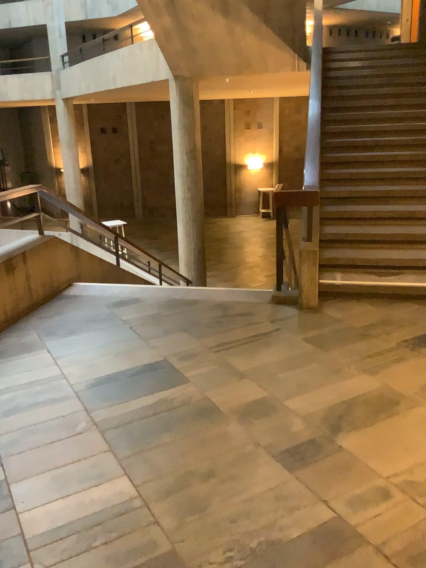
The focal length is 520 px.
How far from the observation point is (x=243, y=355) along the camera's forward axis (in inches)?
131

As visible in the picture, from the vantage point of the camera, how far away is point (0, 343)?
3.58 metres

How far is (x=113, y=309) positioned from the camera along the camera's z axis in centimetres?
420

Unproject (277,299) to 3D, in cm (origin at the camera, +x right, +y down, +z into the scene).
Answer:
(54, 13, 437)

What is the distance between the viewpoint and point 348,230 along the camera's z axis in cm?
494

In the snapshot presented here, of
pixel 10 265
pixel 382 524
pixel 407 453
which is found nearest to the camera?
pixel 382 524

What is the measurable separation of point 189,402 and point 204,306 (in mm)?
1493

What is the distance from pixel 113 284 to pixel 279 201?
182 cm

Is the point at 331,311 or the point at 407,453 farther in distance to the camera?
the point at 331,311

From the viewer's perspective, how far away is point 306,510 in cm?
203

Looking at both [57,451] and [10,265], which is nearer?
[57,451]

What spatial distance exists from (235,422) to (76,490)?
0.83 m

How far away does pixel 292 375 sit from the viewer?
306cm

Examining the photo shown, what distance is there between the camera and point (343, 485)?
2.16 m

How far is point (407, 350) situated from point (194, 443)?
1.61 meters

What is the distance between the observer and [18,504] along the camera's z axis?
210cm

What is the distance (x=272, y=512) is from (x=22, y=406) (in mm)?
1473

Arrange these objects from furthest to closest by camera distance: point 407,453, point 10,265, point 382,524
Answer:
point 10,265 → point 407,453 → point 382,524

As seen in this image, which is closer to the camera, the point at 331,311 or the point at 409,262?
the point at 331,311

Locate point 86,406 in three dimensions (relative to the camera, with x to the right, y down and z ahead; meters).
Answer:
(-0.67, 0.65, 2.79)

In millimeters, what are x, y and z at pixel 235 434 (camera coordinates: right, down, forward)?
(110, 719, 2522)

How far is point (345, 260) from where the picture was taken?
183 inches

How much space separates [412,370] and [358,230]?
211cm
